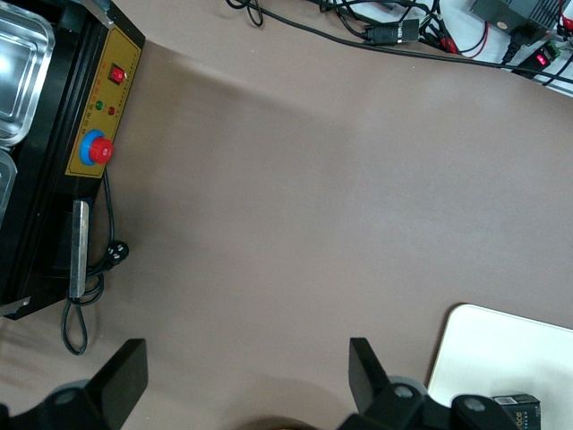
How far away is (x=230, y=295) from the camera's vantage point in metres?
0.595

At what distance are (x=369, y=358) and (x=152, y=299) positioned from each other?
54.9 centimetres

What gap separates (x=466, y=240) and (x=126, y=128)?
0.608m

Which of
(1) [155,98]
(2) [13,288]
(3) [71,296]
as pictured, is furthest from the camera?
(1) [155,98]

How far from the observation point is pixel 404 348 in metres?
0.613

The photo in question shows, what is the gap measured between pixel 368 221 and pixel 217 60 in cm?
36.9

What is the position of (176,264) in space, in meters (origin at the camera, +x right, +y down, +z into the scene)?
(-0.191, 0.076, 0.589)

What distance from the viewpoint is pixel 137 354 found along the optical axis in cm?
12.4

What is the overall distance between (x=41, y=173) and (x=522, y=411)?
32.10 inches

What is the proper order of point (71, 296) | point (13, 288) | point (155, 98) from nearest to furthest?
point (13, 288), point (71, 296), point (155, 98)

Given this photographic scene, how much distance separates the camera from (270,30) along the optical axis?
571 mm

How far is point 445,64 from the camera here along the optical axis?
58.2cm

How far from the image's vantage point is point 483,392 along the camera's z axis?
61.3 cm

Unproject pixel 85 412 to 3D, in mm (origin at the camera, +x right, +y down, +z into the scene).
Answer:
(-52, 49, 88)

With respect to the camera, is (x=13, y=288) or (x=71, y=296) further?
(x=71, y=296)

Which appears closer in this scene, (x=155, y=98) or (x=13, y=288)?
(x=13, y=288)

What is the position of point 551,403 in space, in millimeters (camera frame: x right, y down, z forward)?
(470, 328, 620)

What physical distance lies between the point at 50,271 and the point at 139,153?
0.222 meters

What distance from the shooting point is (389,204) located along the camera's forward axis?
1.943 feet

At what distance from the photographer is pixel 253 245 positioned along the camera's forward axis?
59.1 centimetres

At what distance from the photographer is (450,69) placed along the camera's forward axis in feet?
1.912

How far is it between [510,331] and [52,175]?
0.757 meters

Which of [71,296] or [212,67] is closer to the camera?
[71,296]
